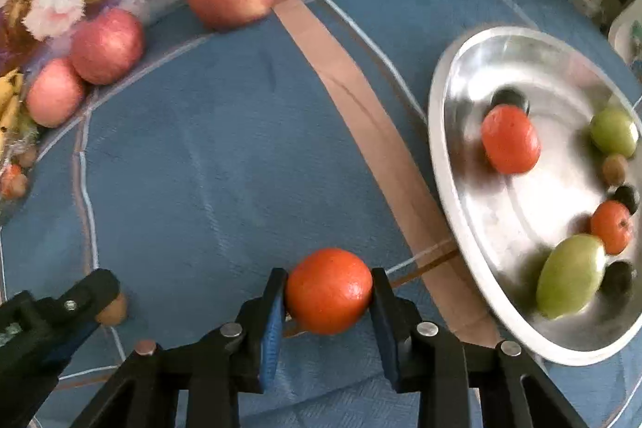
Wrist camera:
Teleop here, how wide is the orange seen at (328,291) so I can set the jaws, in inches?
Looks like 1.4 inches.

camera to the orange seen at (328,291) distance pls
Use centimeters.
10.4 centimeters, roughly.

